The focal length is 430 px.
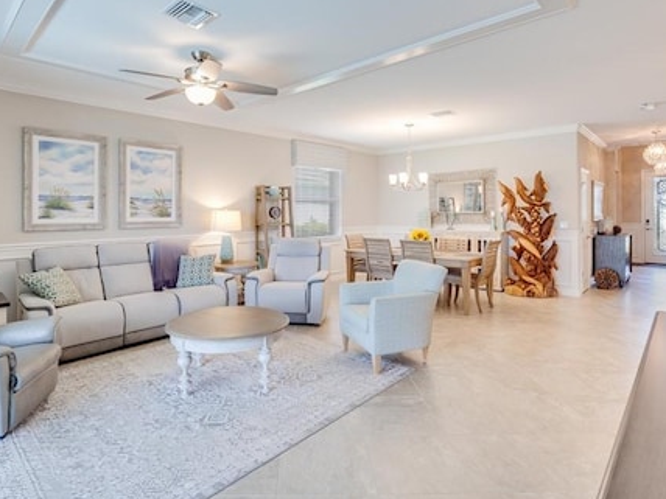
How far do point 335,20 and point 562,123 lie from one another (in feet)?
15.7

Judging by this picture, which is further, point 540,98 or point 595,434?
point 540,98

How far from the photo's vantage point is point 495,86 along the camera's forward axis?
446 cm

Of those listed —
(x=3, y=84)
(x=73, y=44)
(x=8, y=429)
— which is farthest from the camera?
(x=3, y=84)

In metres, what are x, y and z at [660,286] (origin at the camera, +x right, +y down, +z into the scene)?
(5.47, 0.60, 7.54)

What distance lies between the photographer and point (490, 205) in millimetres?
7443

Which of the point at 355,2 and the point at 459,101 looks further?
the point at 459,101

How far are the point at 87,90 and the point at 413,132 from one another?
182 inches

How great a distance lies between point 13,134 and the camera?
414 cm

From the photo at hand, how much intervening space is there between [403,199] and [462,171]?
1.35 meters

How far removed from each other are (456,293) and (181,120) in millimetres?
4454

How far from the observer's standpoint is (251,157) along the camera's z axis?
21.0 ft

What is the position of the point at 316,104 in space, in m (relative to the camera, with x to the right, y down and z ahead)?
(-0.21, -1.75, 5.11)

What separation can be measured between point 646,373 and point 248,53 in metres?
3.33

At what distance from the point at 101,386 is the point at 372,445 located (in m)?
2.09

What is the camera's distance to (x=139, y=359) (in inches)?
150

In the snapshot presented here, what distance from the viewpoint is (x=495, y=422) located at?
2.78 m

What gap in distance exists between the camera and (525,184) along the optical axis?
7.03 metres

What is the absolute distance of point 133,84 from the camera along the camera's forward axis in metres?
4.21

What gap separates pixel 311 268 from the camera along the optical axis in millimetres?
5250

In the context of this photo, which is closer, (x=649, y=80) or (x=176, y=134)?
(x=649, y=80)

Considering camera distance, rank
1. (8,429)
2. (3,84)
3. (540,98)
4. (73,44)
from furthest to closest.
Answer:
(540,98), (3,84), (73,44), (8,429)

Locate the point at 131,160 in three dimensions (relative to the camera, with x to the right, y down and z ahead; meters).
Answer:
(-2.42, -1.07, 5.01)
